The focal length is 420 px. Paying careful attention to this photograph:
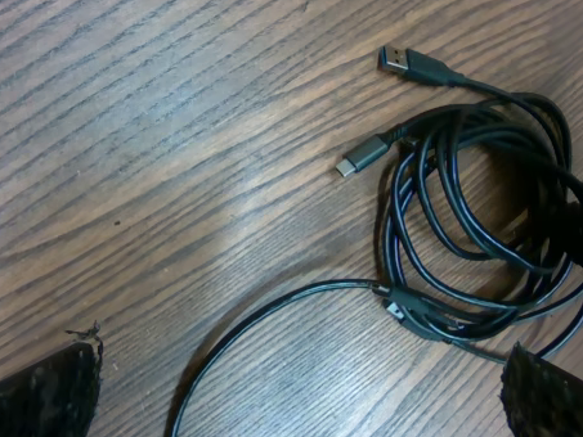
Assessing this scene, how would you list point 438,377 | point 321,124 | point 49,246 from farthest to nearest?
point 438,377, point 321,124, point 49,246

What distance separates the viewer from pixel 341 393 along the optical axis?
0.224m

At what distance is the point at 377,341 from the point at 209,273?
10.0cm

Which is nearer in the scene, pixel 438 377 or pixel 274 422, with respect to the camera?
pixel 274 422

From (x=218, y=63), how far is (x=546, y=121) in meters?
0.192

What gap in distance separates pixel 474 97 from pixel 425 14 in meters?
0.053

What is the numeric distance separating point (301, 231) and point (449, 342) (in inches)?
4.38

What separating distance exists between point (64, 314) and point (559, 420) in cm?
18.4

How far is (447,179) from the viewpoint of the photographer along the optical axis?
0.675ft

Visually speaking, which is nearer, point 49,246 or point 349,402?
point 49,246

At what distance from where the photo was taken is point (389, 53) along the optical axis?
0.215 m

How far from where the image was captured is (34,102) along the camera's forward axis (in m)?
0.175

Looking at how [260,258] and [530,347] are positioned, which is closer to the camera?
[260,258]

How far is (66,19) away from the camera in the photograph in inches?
6.94

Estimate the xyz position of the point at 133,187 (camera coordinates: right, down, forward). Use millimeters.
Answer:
(-70, -14, 188)

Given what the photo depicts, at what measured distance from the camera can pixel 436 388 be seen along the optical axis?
0.791ft

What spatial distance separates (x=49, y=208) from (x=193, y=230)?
6.0 centimetres

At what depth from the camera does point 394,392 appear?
233 mm

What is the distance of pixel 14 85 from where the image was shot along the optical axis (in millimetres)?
173

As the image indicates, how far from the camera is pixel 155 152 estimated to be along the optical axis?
19.0cm

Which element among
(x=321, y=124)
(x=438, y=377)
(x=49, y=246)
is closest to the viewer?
(x=49, y=246)

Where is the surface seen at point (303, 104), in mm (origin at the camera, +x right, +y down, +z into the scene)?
(6, -56, 207)

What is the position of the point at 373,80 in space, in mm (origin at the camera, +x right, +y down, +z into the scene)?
(43, -72, 216)
